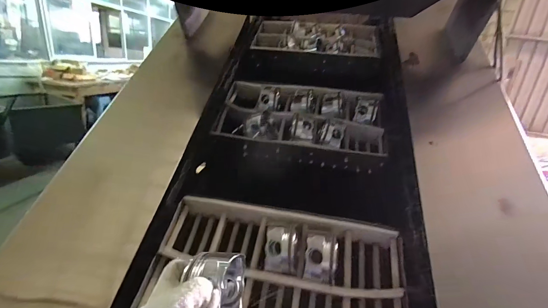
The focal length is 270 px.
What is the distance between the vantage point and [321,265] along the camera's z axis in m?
0.426

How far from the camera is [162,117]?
627mm

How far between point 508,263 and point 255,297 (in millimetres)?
430

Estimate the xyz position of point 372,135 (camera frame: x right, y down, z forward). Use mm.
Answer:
(242, -47, 659)

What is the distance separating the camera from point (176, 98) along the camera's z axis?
0.661 metres

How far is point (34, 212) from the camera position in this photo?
1.455 feet

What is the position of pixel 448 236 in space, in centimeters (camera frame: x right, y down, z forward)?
(35.1, 16.6, 53.8)

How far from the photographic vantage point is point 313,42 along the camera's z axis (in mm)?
860

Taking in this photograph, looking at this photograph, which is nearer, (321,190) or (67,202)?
(67,202)

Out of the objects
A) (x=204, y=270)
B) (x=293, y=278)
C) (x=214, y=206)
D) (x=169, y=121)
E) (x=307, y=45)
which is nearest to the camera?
(x=204, y=270)

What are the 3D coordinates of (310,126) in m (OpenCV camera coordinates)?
(0.087, -0.066, 0.634)

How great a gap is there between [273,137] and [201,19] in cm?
39.4

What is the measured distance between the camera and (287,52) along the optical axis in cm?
85.9

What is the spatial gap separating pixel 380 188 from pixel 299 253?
270 mm

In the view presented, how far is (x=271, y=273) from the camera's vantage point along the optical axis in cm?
44.6

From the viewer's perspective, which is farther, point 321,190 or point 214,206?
point 321,190

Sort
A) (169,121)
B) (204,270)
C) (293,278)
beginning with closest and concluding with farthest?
(204,270) → (293,278) → (169,121)

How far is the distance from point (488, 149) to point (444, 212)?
0.493 ft

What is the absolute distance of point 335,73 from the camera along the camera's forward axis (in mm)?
881

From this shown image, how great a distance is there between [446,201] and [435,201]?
0.023 meters

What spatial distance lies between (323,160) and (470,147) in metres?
0.304

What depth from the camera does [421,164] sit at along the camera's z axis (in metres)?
0.618

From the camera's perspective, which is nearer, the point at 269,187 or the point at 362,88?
the point at 269,187
